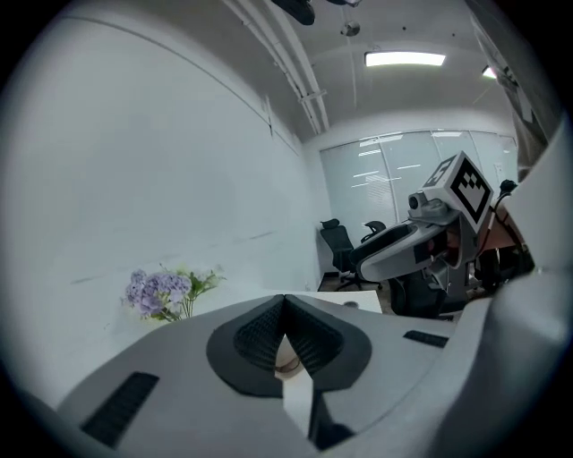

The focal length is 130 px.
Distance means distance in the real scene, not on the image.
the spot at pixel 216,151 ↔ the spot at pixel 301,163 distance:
1.726 meters
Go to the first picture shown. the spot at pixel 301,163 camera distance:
2.033 meters
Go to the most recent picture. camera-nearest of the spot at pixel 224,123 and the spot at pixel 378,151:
the spot at pixel 224,123
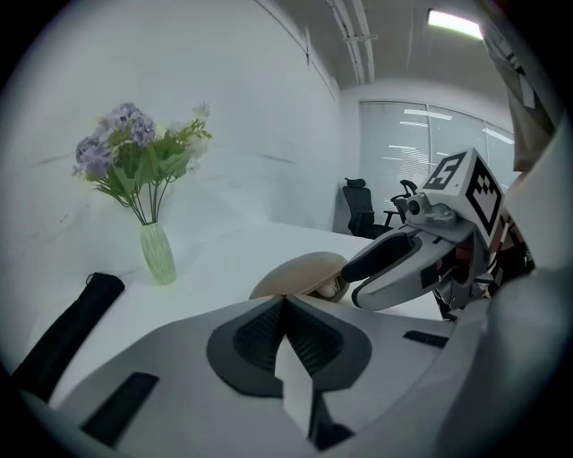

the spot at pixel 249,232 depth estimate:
0.506 meters
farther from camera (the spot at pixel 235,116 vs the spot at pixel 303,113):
the spot at pixel 303,113
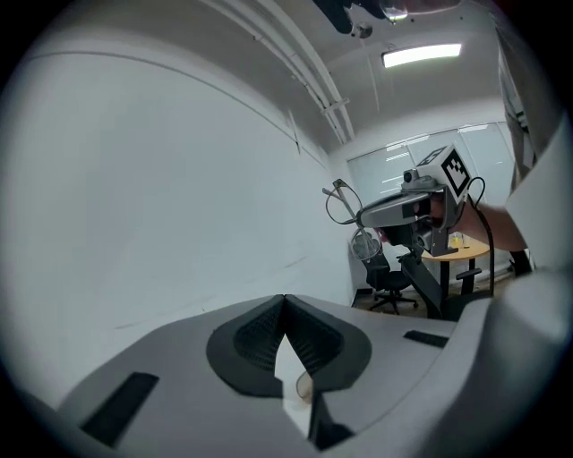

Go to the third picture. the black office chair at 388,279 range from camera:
1.366 meters
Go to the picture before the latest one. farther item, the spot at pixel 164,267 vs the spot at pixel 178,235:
the spot at pixel 178,235
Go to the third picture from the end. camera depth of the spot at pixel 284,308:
0.098 meters
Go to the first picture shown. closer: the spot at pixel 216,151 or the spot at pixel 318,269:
the spot at pixel 216,151
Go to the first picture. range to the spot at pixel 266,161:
1.019 meters
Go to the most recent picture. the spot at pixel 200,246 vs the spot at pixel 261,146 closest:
the spot at pixel 200,246
